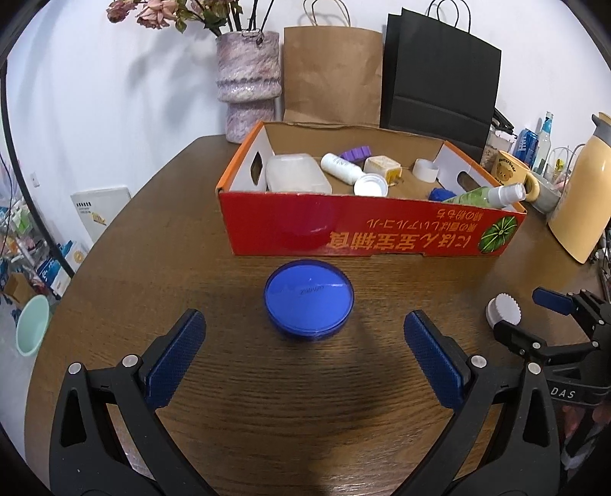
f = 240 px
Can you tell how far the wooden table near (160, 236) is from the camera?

About 0.230 m.

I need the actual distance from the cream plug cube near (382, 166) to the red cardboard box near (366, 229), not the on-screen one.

About 0.160 m.

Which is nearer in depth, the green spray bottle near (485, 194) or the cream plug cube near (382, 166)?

The green spray bottle.

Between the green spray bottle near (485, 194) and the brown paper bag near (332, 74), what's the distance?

About 0.367 m.

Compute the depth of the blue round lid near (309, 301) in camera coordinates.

About 0.163 m.

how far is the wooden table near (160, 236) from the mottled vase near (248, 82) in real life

About 0.310 m.

